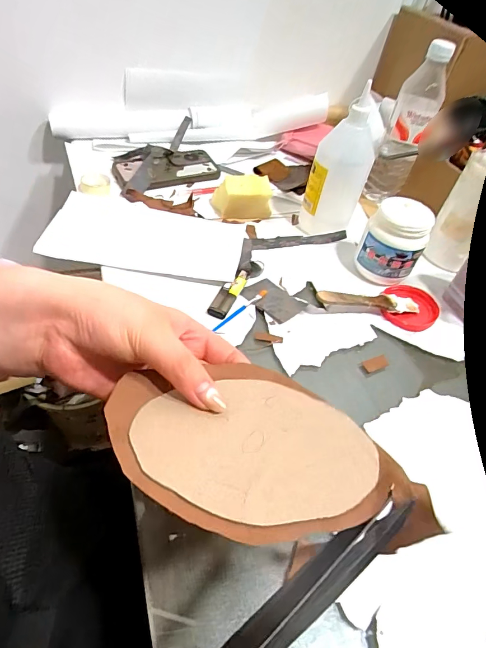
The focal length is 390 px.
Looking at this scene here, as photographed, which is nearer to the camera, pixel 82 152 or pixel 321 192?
pixel 321 192

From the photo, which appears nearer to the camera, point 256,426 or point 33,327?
point 256,426

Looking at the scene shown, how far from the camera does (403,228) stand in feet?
1.540

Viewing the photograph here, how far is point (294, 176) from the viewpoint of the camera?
68.4 cm

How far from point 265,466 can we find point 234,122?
2.321 feet

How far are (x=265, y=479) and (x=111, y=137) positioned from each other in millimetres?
691

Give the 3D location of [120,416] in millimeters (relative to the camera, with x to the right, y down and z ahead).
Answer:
(-68, 51, 218)

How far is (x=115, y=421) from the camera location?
8.51 inches

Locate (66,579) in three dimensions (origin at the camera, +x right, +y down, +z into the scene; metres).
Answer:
(-0.142, 0.205, 0.315)

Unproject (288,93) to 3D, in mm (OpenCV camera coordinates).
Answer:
(97, -489, 835)

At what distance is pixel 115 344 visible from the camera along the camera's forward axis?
0.767 ft

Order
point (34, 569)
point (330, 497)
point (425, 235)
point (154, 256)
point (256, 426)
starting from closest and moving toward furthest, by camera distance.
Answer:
point (330, 497), point (256, 426), point (34, 569), point (425, 235), point (154, 256)

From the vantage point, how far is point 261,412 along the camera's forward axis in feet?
0.747

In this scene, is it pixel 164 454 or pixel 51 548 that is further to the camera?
pixel 51 548

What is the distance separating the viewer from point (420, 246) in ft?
1.578

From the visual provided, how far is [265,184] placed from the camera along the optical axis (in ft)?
1.854

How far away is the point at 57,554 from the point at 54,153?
2.139 feet

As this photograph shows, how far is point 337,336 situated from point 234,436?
271 mm

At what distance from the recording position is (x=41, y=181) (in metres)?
0.762

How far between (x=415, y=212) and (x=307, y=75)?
0.469 meters

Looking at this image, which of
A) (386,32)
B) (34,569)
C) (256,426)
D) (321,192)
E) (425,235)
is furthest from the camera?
(386,32)

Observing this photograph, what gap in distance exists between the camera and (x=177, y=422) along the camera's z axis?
0.718ft

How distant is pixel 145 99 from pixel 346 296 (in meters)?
0.627
